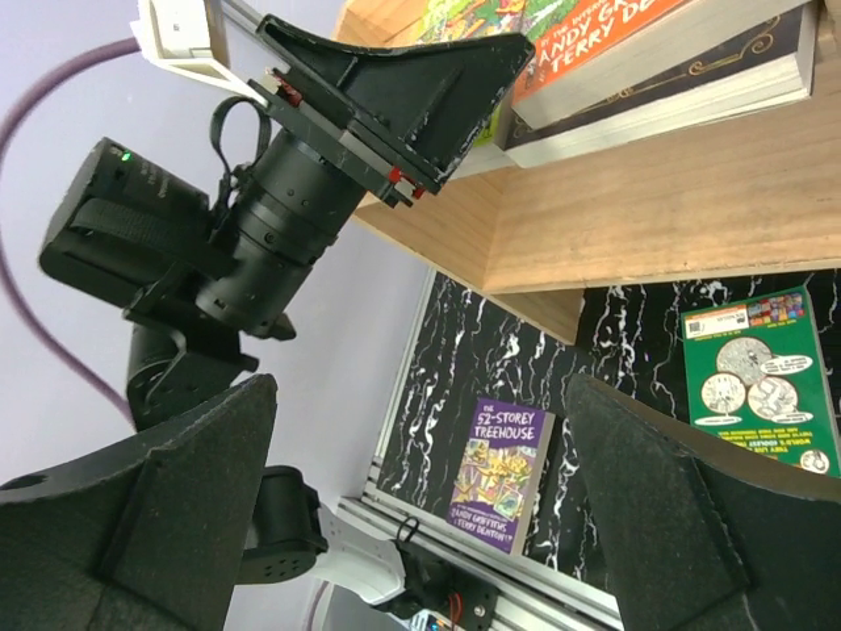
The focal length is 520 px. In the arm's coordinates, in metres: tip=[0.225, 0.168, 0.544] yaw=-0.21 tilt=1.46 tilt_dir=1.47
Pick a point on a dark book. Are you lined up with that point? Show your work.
Dark book: at (683, 107)
Going straight down, the gripper lands at: (759, 523)
Error right in the picture: about 0.079 m (as if seen from straight overhead; perspective puts the point's pixel left of the landing spot)
Error up in the picture: about 0.138 m
Picture right, in the arm's axes = (cos(yaw), sin(yaw)) = (cos(-0.21), sin(-0.21)) = (0.978, -0.208)
Picture up, in the arm's axes = (-sin(yaw), cos(yaw)) = (0.208, 0.978)
Move = error right * picture right + error up * picture up = 0.079 * (0.978, -0.208) + 0.138 * (0.208, 0.978) = (0.106, 0.119) m
Target = tip + move = (0.225, 0.168) + (0.106, 0.119) = (0.331, 0.287) m
Distance to move = sqrt(0.106^2 + 0.119^2) = 0.159 m
Lined up (within 0.02 m)? 0.159 >= 0.02, so no
